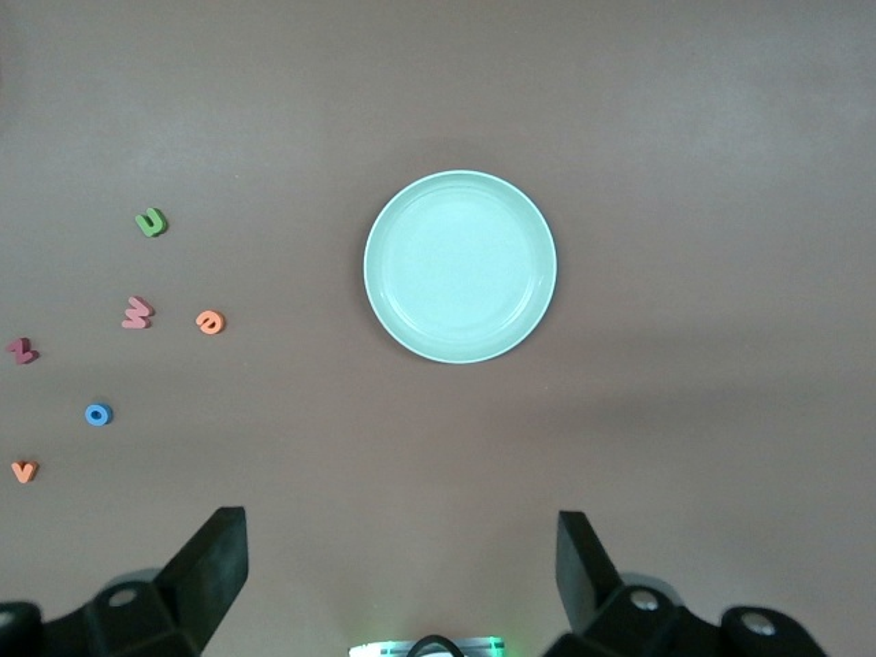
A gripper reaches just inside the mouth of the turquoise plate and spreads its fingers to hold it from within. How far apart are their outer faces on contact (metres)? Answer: 0.185
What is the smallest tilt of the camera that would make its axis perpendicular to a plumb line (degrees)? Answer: 78
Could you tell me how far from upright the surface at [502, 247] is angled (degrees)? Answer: 87
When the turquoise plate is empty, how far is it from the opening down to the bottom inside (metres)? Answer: 0.017
